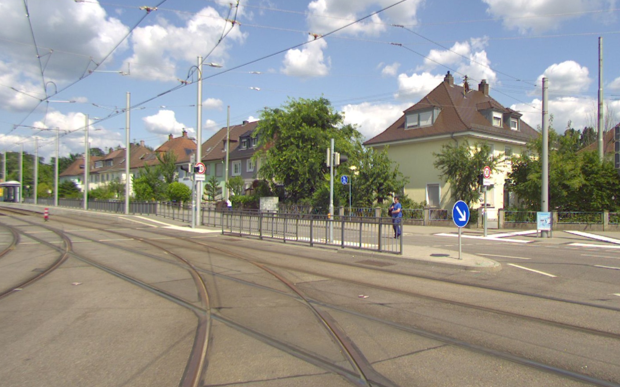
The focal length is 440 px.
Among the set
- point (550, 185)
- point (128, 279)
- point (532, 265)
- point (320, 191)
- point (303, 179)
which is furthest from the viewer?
point (303, 179)

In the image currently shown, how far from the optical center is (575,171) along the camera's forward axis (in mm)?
25418

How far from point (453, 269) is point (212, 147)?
175ft

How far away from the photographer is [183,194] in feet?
172

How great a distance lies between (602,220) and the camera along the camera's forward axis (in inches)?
1050

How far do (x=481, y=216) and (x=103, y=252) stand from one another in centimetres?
2168

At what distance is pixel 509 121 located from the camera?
113ft

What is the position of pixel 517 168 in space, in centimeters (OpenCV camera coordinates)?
(1298, -149, 2697)

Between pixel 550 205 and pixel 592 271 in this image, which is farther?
pixel 550 205

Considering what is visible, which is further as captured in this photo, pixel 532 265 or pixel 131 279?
pixel 532 265

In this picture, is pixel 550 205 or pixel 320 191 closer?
pixel 550 205

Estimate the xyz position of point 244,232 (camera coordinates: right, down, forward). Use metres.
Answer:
(-2.71, 1.58, 19.01)

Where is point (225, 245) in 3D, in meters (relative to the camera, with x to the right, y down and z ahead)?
(-2.63, 1.57, 14.14)

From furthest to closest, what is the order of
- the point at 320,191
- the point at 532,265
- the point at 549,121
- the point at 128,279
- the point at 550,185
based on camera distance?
1. the point at 320,191
2. the point at 549,121
3. the point at 550,185
4. the point at 532,265
5. the point at 128,279

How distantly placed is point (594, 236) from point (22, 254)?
23.2m

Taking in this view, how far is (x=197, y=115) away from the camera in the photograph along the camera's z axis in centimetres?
2418

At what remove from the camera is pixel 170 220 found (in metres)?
26.2

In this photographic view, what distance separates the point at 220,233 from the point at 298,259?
815 cm

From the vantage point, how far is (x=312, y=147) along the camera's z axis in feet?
118

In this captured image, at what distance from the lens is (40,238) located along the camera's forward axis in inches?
662

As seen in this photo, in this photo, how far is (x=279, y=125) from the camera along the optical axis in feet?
123

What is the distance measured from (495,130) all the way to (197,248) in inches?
966

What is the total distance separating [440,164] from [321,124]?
12.6 metres
